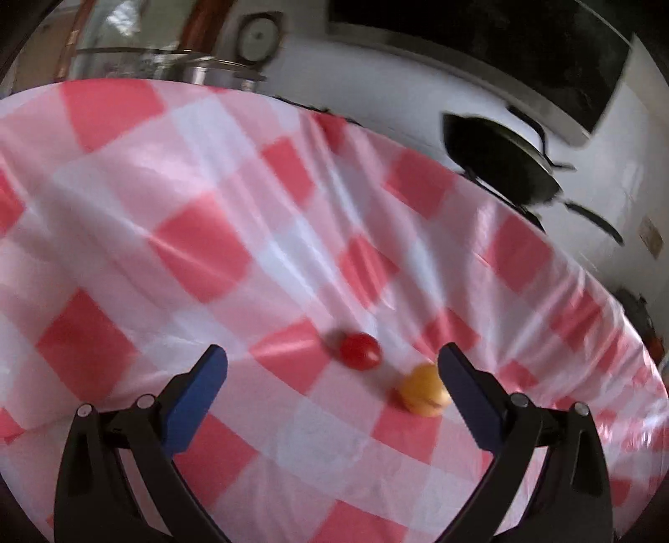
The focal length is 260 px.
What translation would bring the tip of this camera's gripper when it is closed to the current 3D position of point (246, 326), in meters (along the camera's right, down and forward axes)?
(-0.060, 0.001, 0.038)

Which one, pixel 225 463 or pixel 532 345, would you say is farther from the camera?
pixel 532 345

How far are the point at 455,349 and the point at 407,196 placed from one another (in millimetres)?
159

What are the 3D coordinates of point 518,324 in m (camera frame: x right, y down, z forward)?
(0.185, 0.049, 0.206)

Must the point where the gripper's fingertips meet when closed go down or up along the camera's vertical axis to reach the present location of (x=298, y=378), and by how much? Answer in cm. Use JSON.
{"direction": "down", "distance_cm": 4.3}

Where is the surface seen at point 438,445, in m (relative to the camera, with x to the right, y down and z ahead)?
(0.087, 0.140, 0.166)

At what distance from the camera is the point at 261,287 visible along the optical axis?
166mm

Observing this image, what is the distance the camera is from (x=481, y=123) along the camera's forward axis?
0.339m

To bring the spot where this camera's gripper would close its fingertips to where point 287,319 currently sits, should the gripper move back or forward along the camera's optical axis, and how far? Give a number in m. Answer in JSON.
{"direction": "forward", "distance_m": 0.056}

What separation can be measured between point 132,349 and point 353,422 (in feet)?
0.515

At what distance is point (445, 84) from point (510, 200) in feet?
1.540

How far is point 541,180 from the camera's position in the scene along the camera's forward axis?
1.070ft

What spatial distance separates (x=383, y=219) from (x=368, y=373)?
5.43 inches

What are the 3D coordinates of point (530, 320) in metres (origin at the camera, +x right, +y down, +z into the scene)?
(0.196, 0.045, 0.198)

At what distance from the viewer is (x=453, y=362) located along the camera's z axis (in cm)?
9.2

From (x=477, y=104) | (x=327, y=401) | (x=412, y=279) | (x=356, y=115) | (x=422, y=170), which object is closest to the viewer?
(x=327, y=401)

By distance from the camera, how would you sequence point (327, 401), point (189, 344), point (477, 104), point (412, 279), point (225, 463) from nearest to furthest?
point (225, 463) → point (189, 344) → point (327, 401) → point (412, 279) → point (477, 104)

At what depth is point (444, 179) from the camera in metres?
0.198

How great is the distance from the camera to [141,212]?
0.099 m

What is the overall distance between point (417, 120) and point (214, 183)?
756 millimetres

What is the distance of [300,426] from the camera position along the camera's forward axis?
15.1 centimetres

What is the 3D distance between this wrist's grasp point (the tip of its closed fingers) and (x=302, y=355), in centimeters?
7.7

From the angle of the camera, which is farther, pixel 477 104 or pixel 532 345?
pixel 477 104

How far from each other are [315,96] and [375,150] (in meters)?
0.743

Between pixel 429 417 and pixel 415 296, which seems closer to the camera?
pixel 429 417

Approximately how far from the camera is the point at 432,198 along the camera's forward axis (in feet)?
0.681

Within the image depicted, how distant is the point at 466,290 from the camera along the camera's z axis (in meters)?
0.219
